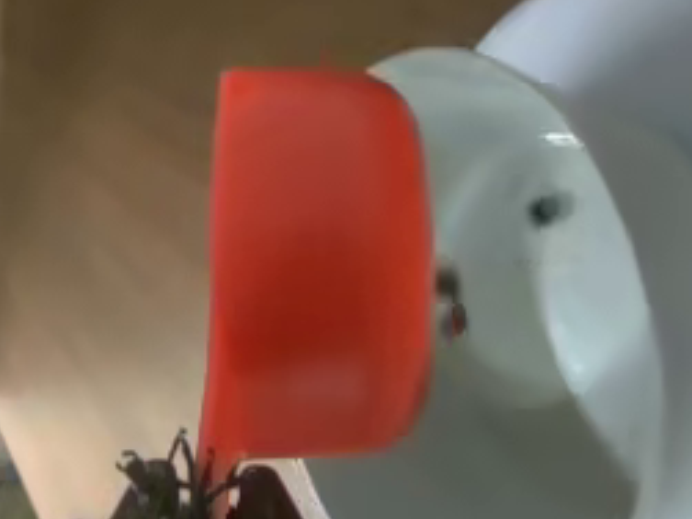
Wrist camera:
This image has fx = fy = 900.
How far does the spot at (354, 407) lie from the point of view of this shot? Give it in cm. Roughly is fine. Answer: around 11 cm
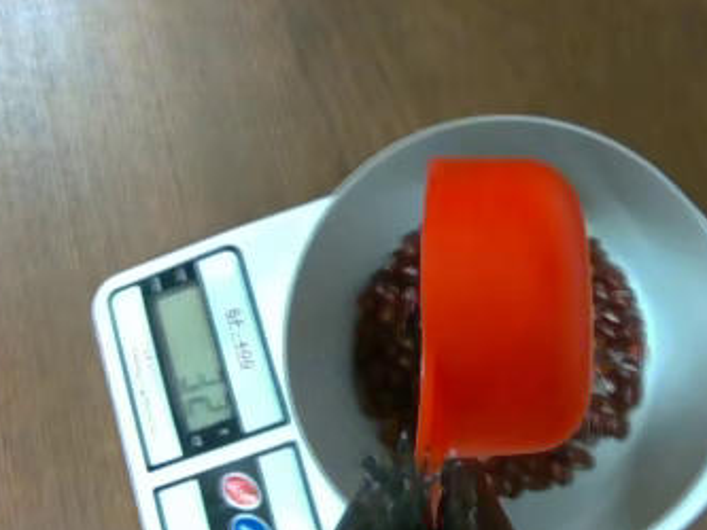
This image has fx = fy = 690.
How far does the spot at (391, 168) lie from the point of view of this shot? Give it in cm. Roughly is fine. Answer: around 20 cm
